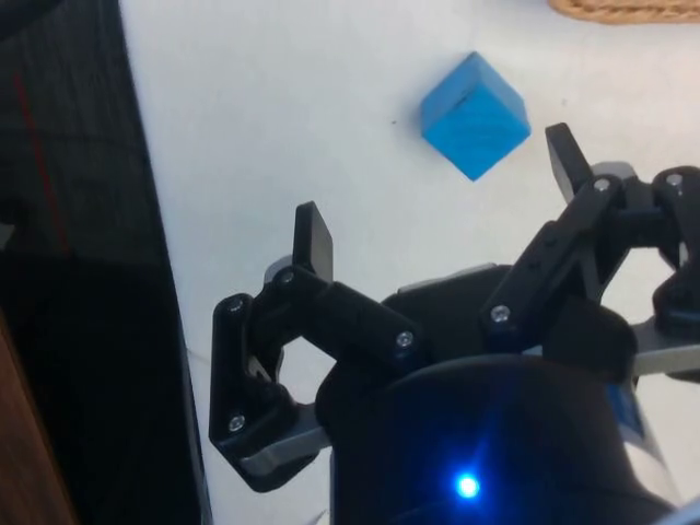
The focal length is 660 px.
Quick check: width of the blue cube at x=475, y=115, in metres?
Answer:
about 0.064 m
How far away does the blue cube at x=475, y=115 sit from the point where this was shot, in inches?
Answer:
about 16.0 in
